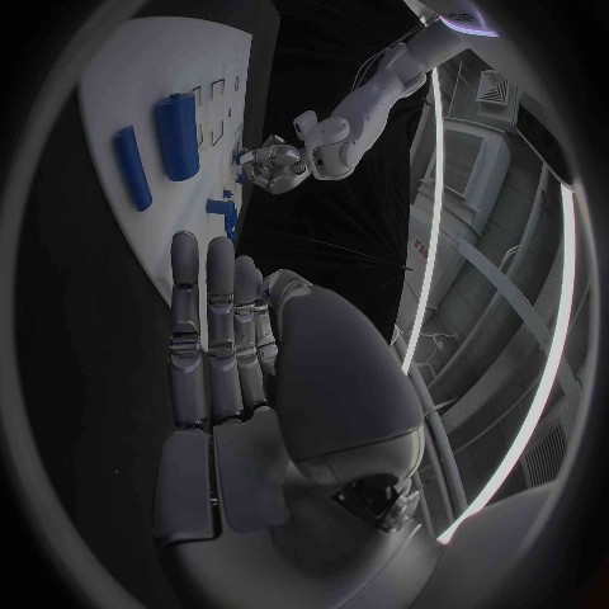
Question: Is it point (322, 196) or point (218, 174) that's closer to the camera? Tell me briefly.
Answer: Point (218, 174), by the look of it.

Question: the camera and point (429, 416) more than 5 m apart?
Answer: Nope

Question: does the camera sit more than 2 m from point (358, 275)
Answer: Nope

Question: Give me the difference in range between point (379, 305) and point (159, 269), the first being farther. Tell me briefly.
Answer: Something like 1.23 m.

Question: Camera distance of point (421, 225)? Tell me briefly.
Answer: Estimated at 2.24 m.

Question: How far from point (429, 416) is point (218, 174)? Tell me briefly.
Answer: About 3.27 m.

